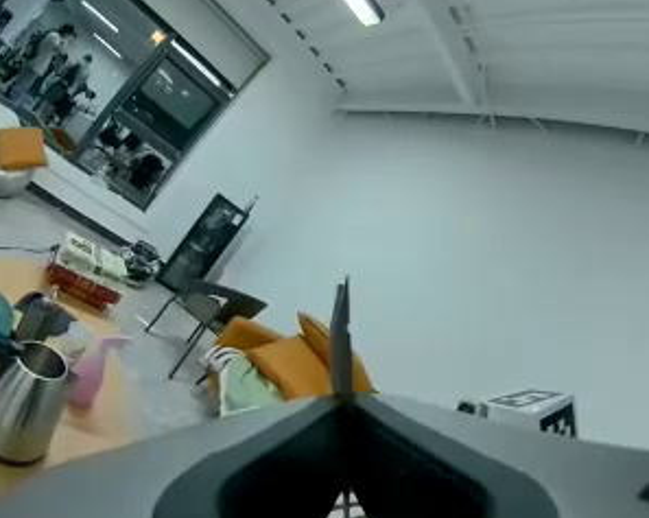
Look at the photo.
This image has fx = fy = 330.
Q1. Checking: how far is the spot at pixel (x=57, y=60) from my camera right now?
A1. It's roughly 260.6 cm from the lens.

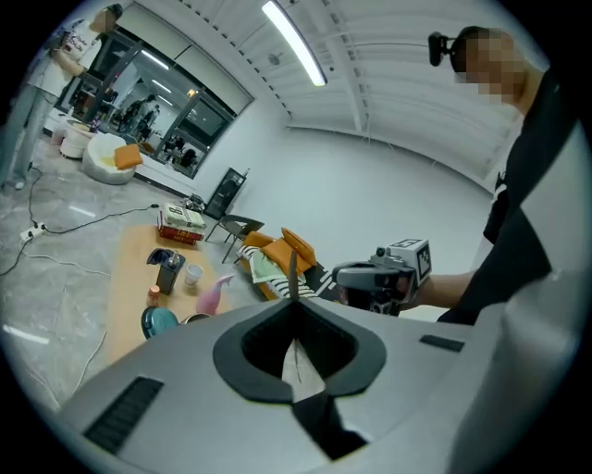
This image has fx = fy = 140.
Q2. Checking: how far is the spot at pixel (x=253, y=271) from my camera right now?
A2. It's roughly 141.1 cm from the lens.

